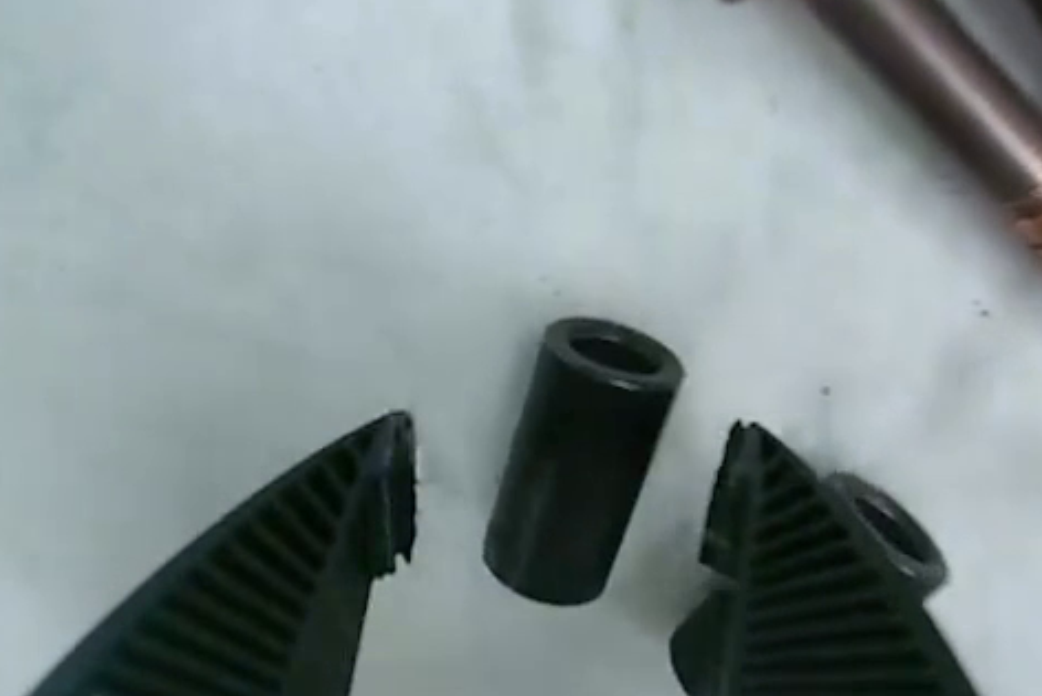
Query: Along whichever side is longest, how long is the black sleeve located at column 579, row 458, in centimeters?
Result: That's around 4.3 centimeters.
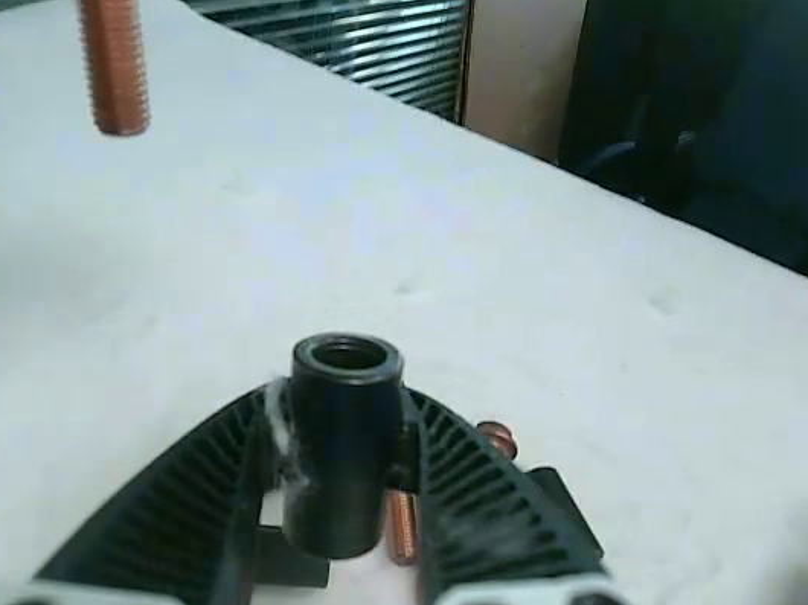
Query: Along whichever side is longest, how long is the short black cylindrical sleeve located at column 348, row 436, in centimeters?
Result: That's around 4.1 centimeters.
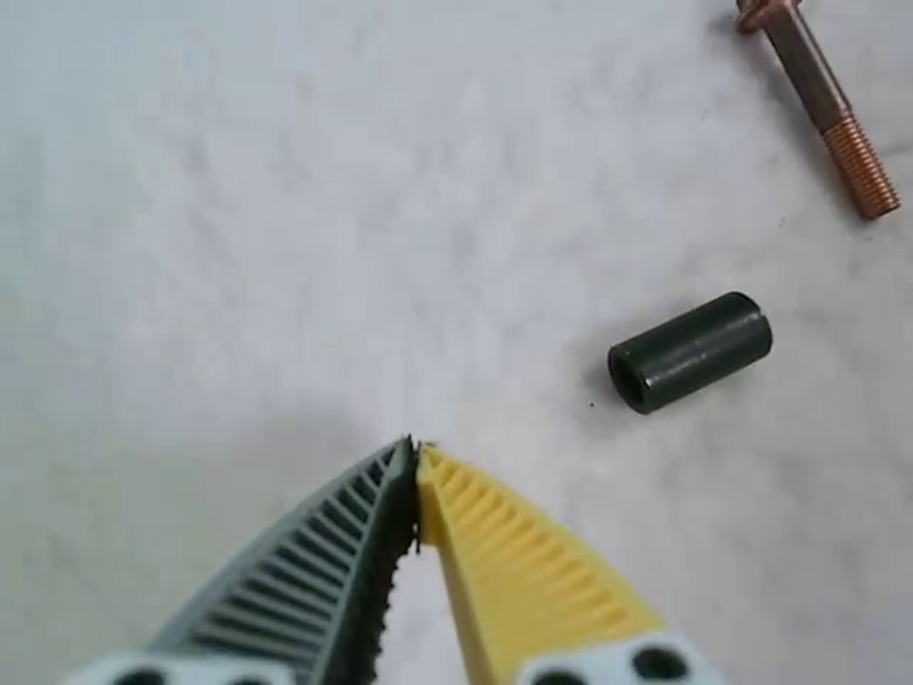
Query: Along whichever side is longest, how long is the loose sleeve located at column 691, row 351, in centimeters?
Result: That's around 3.9 centimeters.
